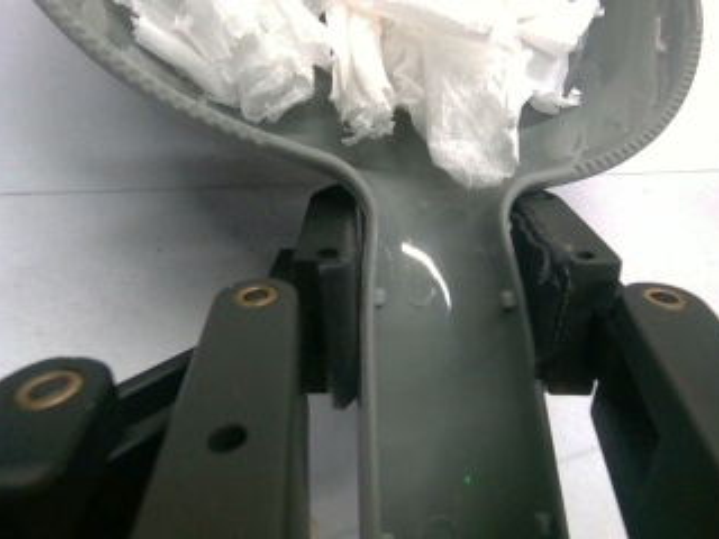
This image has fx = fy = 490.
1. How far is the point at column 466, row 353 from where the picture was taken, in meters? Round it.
0.09 meters.
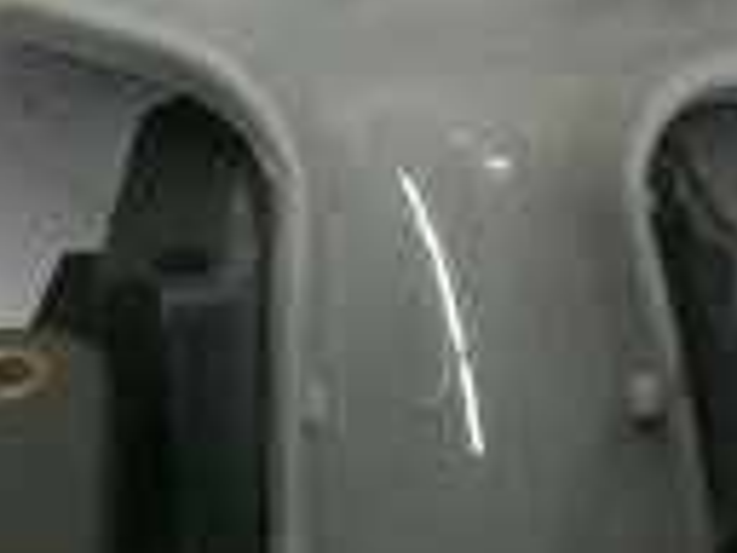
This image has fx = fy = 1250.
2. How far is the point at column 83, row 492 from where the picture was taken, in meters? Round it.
0.07 meters.
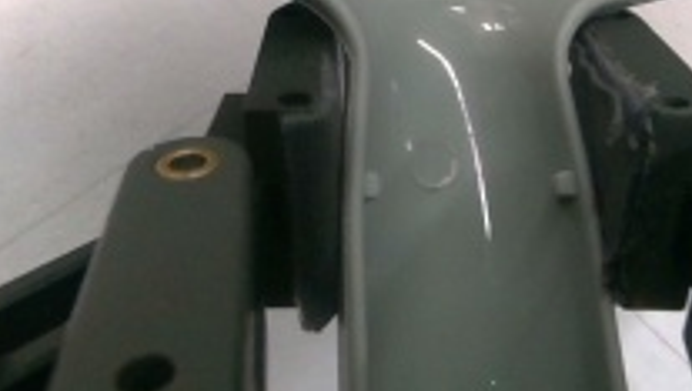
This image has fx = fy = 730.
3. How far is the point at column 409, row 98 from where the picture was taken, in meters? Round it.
0.10 meters.
